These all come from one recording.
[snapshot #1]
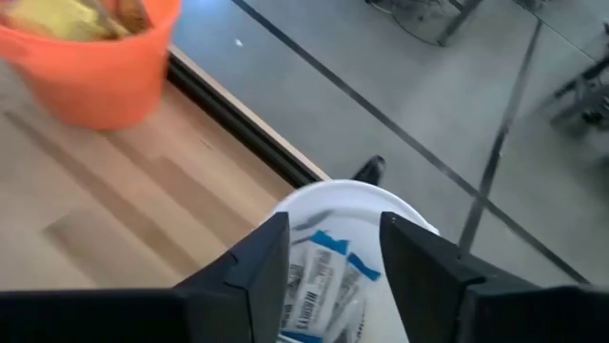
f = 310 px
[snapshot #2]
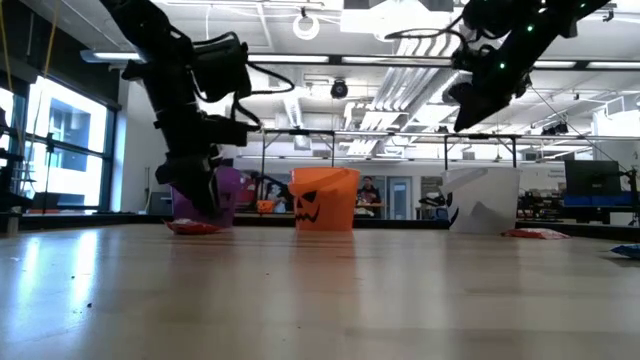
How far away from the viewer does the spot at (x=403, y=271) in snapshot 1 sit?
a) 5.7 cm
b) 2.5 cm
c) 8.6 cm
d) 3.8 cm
c
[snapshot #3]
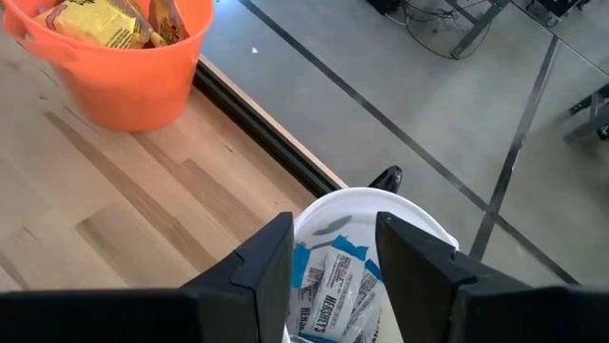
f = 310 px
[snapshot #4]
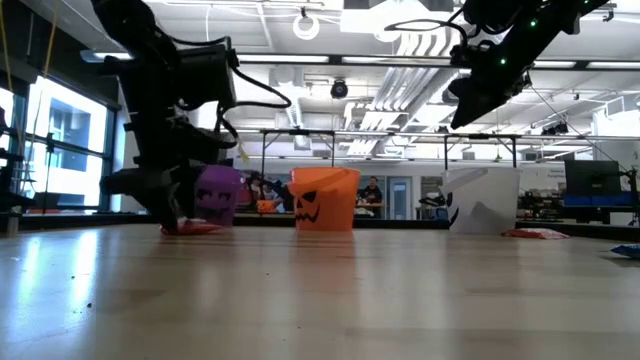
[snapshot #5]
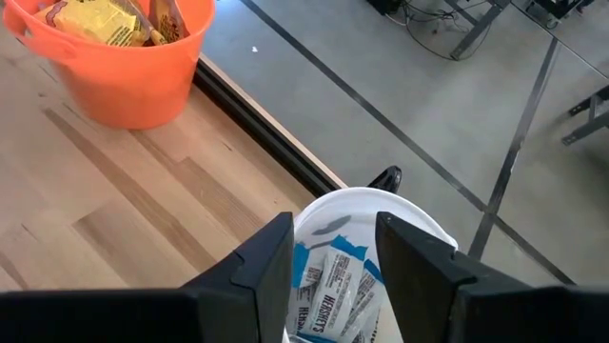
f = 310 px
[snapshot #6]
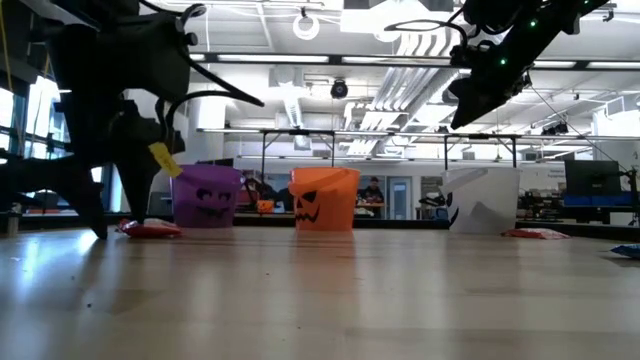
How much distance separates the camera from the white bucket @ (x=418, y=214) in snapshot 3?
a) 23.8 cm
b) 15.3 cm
a
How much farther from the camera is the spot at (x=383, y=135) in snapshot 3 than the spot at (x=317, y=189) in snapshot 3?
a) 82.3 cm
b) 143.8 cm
b
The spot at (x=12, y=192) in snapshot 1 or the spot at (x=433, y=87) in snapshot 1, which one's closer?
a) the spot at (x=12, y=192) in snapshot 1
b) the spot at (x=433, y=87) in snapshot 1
a
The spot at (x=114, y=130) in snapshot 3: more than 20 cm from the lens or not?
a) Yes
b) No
a
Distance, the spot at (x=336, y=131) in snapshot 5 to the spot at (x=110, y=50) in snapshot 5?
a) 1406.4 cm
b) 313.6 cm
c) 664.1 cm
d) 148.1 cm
d
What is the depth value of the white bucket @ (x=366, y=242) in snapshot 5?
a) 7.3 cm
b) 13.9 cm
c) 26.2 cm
c
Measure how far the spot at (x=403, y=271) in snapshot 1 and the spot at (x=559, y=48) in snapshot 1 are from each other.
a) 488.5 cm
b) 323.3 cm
a
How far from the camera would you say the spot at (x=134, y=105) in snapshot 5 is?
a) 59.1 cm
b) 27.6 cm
b
